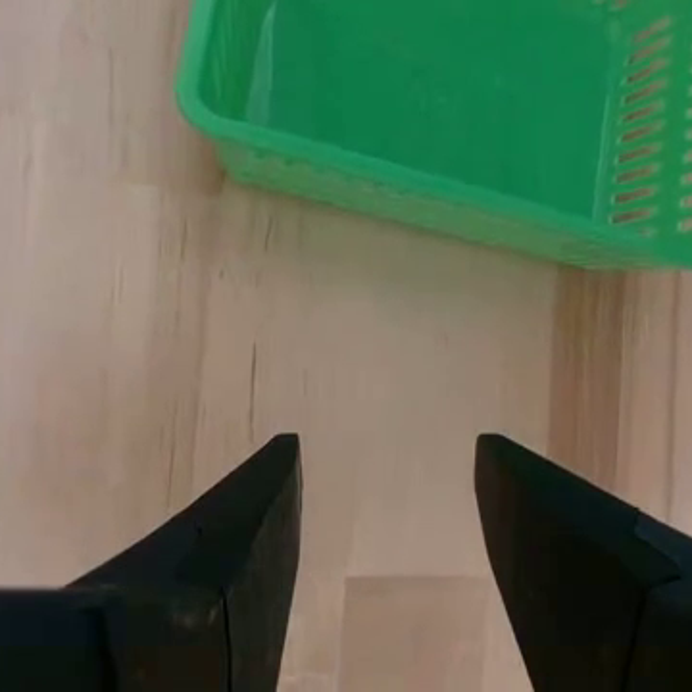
- Give the fingertip-relative position of the green basket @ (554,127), gripper frame.
(A) left 2.4 inches / up 2.0 inches / forward 4.9 inches
(B) right 2.4 inches / up 2.0 inches / forward 4.9 inches
(C) left 2.4 inches / down 2.0 inches / forward 4.9 inches
(D) right 2.4 inches / down 2.0 inches / forward 4.9 inches
- B
